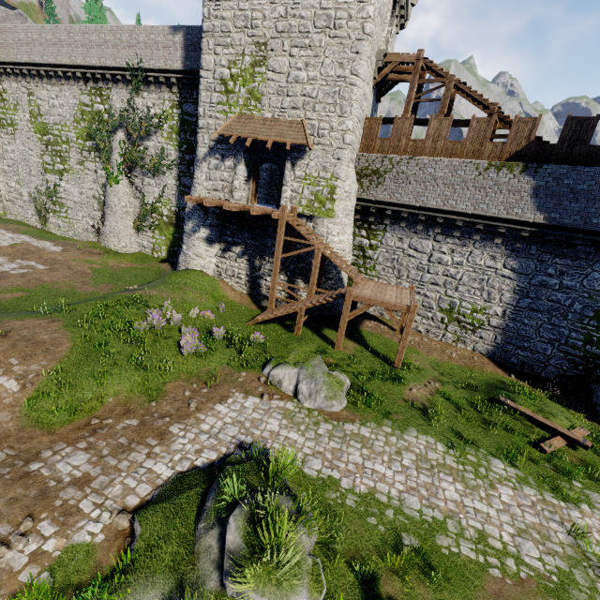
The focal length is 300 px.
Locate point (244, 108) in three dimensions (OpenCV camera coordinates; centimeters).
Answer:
(-327, -1125, 1761)

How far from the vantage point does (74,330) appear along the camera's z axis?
39.2 feet

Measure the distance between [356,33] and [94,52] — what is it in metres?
20.4

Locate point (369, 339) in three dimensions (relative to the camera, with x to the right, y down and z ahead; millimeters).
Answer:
(3805, 2171, 16344)

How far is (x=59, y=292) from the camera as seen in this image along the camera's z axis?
1741 cm

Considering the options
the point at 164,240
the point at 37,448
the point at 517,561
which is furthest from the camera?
the point at 164,240

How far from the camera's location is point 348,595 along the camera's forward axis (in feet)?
19.4

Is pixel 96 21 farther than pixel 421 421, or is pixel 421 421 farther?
pixel 96 21

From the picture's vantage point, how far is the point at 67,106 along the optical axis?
82.2 ft

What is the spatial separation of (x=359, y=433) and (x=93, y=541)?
24.6 ft

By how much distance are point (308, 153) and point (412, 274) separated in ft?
30.9

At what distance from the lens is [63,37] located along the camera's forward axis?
75.5 ft

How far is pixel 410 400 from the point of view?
40.0 ft

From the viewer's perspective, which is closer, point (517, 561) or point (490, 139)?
point (517, 561)

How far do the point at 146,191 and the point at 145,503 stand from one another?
24.2m

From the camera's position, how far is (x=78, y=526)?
20.4 ft

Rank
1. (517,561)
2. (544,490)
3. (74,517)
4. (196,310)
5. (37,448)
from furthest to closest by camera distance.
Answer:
(196,310), (544,490), (37,448), (517,561), (74,517)

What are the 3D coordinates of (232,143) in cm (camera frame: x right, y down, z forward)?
(-410, -955, 1836)

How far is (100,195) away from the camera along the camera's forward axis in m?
26.3

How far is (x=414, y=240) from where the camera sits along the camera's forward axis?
59.1 feet

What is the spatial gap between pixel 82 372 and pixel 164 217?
17799mm

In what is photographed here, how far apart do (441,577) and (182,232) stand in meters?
25.0

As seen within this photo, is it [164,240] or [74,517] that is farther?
[164,240]
